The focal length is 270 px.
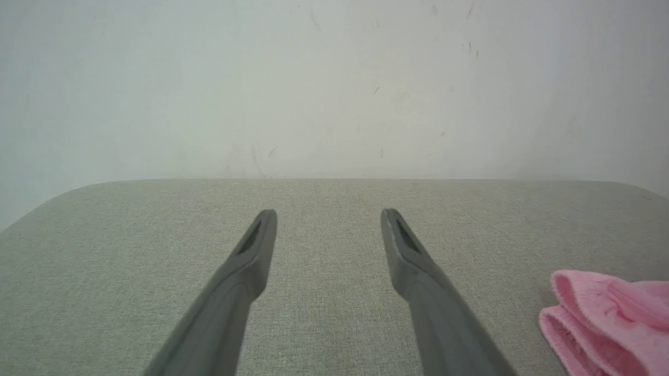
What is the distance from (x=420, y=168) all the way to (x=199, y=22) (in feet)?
1.656

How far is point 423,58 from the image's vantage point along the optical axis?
48.2 centimetres

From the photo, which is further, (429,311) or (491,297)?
(491,297)

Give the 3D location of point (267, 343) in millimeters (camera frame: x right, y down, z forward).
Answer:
(-48, 111, 193)

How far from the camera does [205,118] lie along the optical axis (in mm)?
509

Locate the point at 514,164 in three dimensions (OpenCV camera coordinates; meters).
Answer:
(0.418, -0.054, 0.618)

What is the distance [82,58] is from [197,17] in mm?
215

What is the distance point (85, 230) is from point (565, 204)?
635 mm

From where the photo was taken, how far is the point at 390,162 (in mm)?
590

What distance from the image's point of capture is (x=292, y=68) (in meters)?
0.475

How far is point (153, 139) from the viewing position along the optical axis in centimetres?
52.1

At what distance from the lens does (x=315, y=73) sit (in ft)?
1.582

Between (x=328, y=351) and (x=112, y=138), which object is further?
(x=112, y=138)

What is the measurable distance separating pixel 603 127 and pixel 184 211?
0.861 m

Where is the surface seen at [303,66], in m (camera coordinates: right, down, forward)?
(-0.056, -0.216, 0.475)

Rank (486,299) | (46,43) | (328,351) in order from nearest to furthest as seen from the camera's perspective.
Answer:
(328,351) → (486,299) → (46,43)

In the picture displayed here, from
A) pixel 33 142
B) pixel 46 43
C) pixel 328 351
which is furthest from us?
pixel 33 142

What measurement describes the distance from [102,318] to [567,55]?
30.91 inches

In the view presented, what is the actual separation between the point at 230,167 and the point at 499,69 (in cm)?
57.4

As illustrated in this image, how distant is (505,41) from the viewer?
47.6 centimetres

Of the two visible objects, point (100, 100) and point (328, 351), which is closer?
point (328, 351)

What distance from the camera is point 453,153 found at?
59.1 cm

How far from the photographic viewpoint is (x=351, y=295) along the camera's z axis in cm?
22.8
